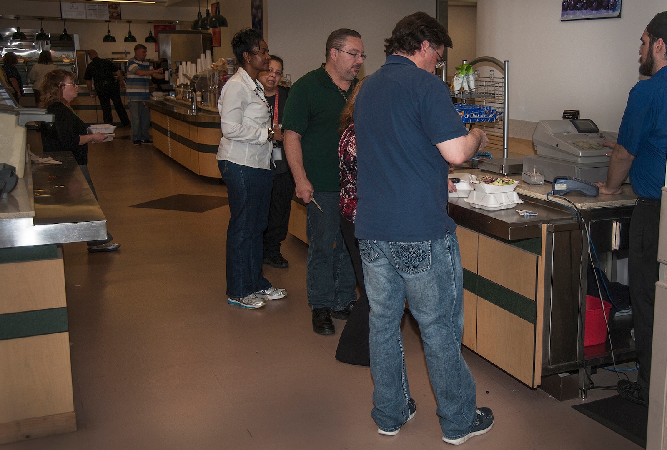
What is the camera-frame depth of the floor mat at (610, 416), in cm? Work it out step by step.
Opposite edges: (572, 405), (645, 447)
Real span across the view ≈ 33.8 cm
Span in pixels = √((645 − 572)² + (447 − 405)²) = 84 px
Focal length ≈ 600 px
Depth = focal length × real span / span in pixels = 600 × 33.8 / 84 = 241.4 cm
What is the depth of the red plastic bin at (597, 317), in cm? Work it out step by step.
Opposite edges: (595, 296), (593, 345)
Real span across the view ≈ 21.6 cm
Span in pixels = √((595 − 593)² + (345 − 296)²) = 49 px
Depth = focal length × real span / span in pixels = 600 × 21.6 / 49 = 264.5 cm
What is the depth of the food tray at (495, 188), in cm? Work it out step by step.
Opposite edges: (472, 185), (517, 184)
Real span across the view ≈ 19.1 cm
Span in pixels = √((517 − 472)² + (185 − 184)²) = 45 px
Depth = focal length × real span / span in pixels = 600 × 19.1 / 45 = 254.7 cm
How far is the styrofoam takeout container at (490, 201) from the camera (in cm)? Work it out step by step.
Opposite edges: (464, 200), (523, 201)
Real span across the view ≈ 24.8 cm
Span in pixels = √((523 − 464)² + (201 − 200)²) = 59 px
Depth = focal length × real span / span in pixels = 600 × 24.8 / 59 = 252.2 cm
